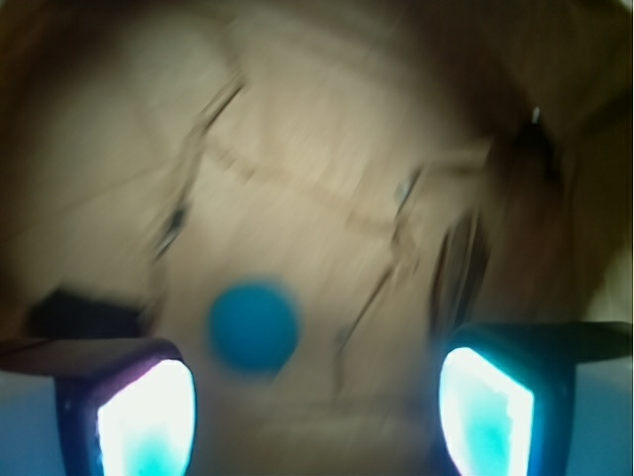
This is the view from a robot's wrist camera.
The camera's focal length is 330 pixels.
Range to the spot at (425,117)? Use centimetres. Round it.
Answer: 17 centimetres
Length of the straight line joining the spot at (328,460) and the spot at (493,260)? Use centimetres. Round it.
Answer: 14 centimetres
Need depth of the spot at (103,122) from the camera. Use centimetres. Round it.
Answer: 15 centimetres
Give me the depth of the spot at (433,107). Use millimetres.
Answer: 171 millimetres
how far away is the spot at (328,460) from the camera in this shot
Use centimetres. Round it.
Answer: 17 centimetres
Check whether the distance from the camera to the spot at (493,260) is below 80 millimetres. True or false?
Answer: false
